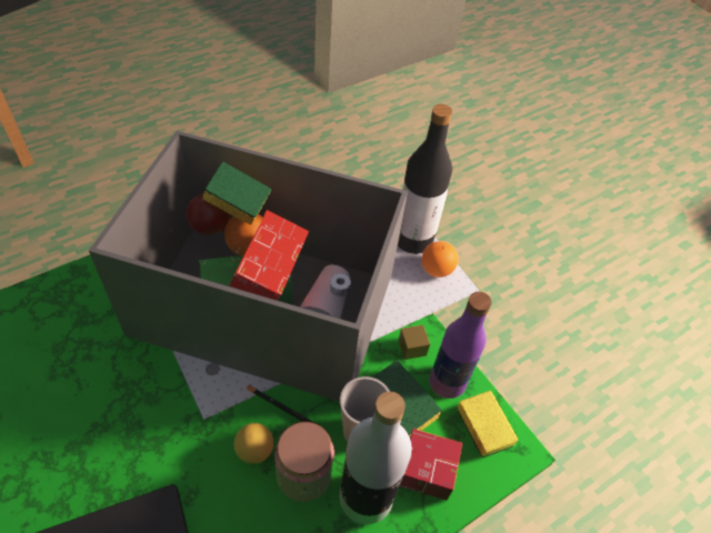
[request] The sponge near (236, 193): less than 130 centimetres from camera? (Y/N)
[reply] Y
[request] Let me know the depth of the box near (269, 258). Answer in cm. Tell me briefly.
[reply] In this image, the depth of the box near (269, 258) is roughly 89.2 centimetres.
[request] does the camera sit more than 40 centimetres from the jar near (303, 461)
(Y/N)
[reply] Y
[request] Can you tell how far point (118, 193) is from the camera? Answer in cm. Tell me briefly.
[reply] The distance between the lens and point (118, 193) is 230.6 centimetres.
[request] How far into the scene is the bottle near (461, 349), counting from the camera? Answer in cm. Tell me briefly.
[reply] The distance between the lens and the bottle near (461, 349) is 88.0 centimetres.
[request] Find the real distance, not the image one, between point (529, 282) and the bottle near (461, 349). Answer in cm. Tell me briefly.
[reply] Measured in 3D, the distance from point (529, 282) to the bottle near (461, 349) is 138.8 centimetres.
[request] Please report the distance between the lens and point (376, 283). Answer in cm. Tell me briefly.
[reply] Relative to the camera, point (376, 283) sits at a depth of 85.1 centimetres.
